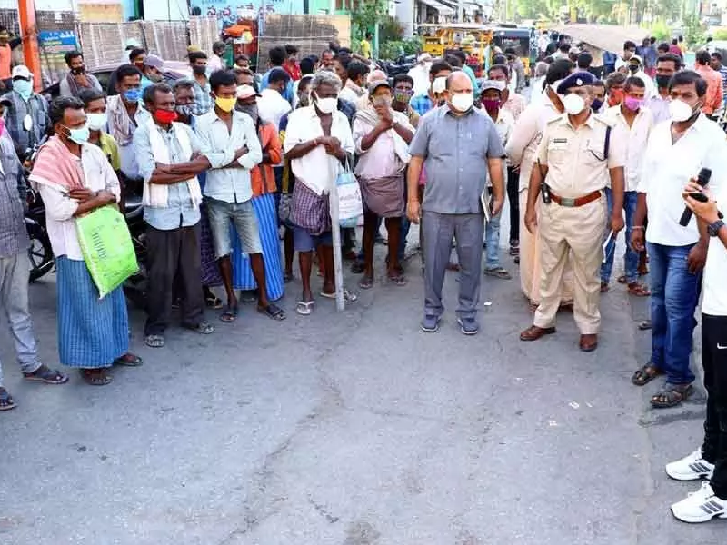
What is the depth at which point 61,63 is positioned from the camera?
1362cm

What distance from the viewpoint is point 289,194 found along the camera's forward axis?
6.63m

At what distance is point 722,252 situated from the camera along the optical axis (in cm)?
337

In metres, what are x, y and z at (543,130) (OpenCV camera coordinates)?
(1.33, -1.05, 5.71)

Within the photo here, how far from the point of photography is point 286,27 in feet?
65.6

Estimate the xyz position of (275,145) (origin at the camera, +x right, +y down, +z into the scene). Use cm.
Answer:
(-69, -100, 613)

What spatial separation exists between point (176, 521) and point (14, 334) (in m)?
2.00

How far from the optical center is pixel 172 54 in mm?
17130

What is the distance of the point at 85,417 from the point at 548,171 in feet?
11.3

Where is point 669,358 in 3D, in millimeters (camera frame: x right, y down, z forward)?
(1854, 521, 4697)

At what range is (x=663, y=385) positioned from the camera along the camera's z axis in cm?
489

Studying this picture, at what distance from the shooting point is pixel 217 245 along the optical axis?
19.4 ft

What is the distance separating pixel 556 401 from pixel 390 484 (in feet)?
4.66

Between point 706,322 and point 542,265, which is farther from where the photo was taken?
point 542,265

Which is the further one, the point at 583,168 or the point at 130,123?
the point at 130,123

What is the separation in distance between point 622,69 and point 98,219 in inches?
251

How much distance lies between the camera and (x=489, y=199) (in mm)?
7260

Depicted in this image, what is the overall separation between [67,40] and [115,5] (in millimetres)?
4249

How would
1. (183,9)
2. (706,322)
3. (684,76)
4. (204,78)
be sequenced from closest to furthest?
1. (706,322)
2. (684,76)
3. (204,78)
4. (183,9)

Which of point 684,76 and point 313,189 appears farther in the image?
point 313,189

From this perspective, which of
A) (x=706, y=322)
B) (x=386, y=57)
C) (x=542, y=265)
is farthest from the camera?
(x=386, y=57)

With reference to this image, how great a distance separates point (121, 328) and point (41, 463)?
1.27m

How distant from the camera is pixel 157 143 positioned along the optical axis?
5.26 meters
